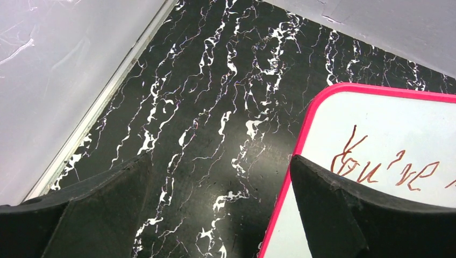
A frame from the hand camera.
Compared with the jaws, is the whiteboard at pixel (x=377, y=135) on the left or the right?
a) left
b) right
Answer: b
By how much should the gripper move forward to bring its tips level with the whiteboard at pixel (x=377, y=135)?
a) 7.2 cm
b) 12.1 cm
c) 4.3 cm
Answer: c
